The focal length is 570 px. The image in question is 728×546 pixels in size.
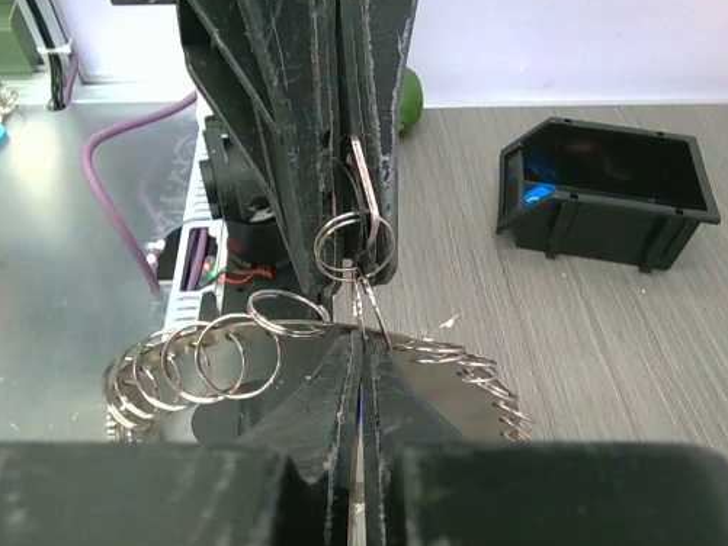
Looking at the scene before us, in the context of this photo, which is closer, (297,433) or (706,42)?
(297,433)

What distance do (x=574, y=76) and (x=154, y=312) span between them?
61.0cm

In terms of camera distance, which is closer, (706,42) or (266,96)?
(266,96)

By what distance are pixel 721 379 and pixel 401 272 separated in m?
0.28

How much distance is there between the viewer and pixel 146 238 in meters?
0.54

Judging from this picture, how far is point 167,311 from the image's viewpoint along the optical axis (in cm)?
48.7

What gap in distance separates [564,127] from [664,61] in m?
0.31

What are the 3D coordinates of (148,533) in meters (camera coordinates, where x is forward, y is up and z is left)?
(0.031, -0.014, 0.012)

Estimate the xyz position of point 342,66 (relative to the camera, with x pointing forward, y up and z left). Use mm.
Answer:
(119, 43, 5)

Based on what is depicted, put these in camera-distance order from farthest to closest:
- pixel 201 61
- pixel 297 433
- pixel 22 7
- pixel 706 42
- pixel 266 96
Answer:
pixel 706 42, pixel 22 7, pixel 201 61, pixel 266 96, pixel 297 433

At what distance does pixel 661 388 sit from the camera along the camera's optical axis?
451 millimetres

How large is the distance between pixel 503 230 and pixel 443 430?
1.503 feet

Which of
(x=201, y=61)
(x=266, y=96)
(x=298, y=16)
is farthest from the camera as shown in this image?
(x=201, y=61)

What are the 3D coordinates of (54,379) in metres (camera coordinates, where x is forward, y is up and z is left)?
(0.442, -0.083, 0.242)

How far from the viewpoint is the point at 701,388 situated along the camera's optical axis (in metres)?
0.45

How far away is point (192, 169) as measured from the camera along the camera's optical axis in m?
0.61

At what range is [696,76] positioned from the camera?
0.77m

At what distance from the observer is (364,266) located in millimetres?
136

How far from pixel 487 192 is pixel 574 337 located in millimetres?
189

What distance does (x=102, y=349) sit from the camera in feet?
1.52

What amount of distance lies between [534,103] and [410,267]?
35.3 centimetres

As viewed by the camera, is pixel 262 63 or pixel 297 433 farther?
pixel 262 63

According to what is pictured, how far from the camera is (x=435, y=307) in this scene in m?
0.50
